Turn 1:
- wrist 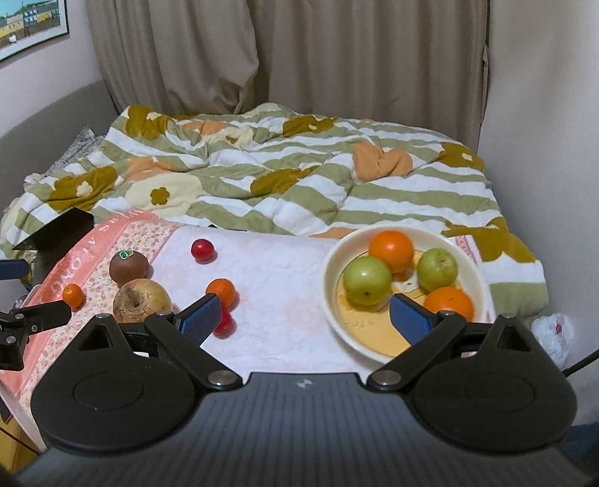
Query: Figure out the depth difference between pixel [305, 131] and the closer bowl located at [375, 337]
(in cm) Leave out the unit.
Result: 87.7
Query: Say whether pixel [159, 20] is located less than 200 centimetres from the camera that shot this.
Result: yes
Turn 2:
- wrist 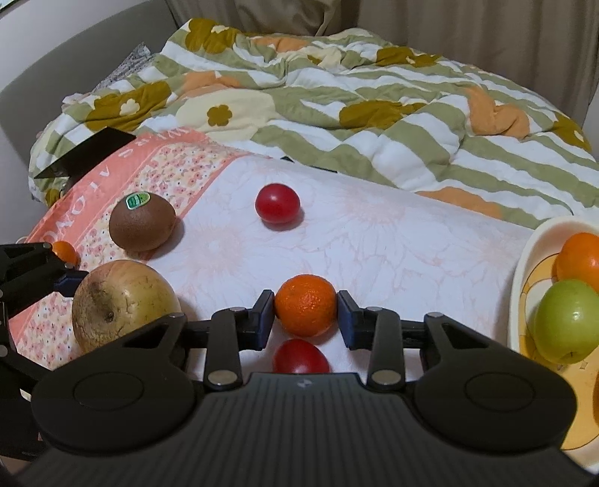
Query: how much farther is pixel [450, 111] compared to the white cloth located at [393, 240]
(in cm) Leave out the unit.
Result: 33.3
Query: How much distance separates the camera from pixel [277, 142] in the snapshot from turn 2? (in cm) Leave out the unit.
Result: 56.8
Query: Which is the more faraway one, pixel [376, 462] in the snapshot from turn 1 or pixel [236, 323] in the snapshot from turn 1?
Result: pixel [236, 323] in the snapshot from turn 1
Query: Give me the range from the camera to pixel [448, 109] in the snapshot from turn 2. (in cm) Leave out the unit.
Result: 53.0
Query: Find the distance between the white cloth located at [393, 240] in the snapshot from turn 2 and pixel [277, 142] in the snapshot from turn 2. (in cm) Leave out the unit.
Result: 43.6
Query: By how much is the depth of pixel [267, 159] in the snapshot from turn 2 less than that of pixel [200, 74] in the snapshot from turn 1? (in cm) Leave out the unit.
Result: 91.9
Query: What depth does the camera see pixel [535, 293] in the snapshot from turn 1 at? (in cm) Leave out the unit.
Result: 39.3
